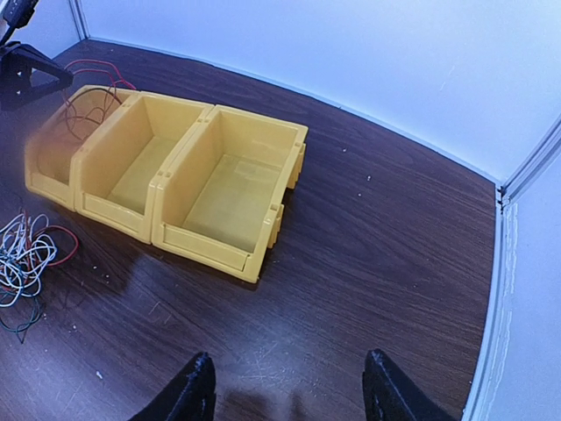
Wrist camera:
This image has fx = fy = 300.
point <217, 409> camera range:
23.2 cm
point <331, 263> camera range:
32.9 cm
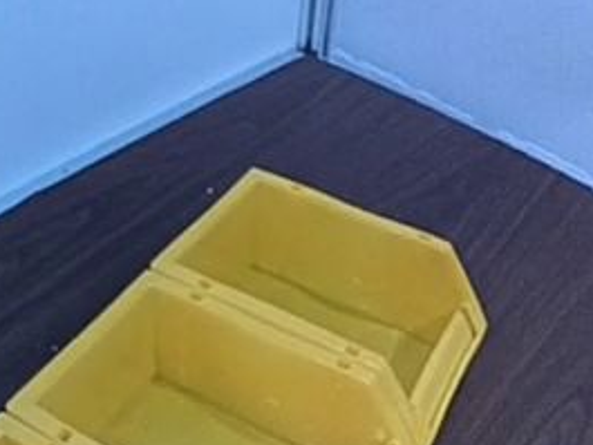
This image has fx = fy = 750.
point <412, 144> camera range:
69.8 cm
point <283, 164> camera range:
64.8 cm
